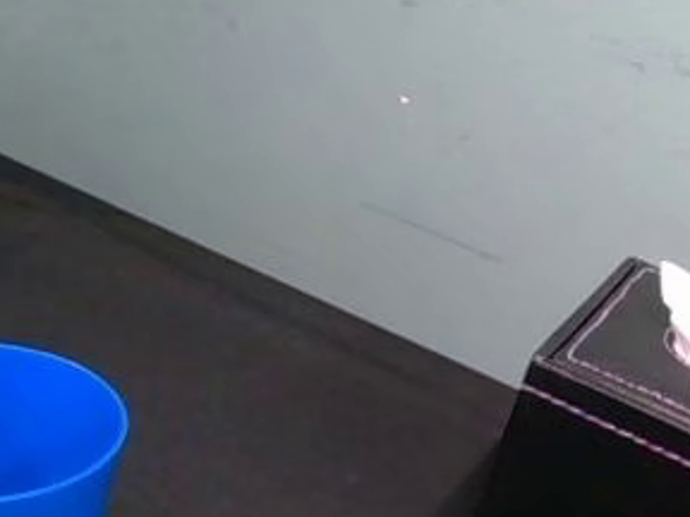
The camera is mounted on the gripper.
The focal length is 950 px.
Please report the distance between the lens and the spot at 70,106.
(1) 16.6 inches (2) 34.9 inches (3) 73.3 inches (4) 7.9 inches
-> (2) 34.9 inches
Please tell me the depth of the spot at 667,412 as seen from the camera.
(1) 10.6 inches (2) 6.2 inches
-> (1) 10.6 inches
What is the distance between the camera and the spot at 458,503?
(1) 14.3 inches (2) 8.8 inches (3) 23.4 inches
-> (1) 14.3 inches
Does the gap between the lens and the spot at 401,219 exceed 17 inches?
(1) No (2) Yes
-> (2) Yes
Is the spot at 681,515 more in the foreground than the spot at 58,240?
(1) No (2) Yes
-> (2) Yes
If you stretched a string from the spot at 358,355 straight to the spot at 401,219, how long would it be?
(1) 12.4 inches (2) 25.9 inches
-> (1) 12.4 inches
How far is the spot at 358,355 from me, looking through this camera?
(1) 17.8 inches (2) 11.0 inches (3) 46.8 inches (4) 28.8 inches
-> (1) 17.8 inches
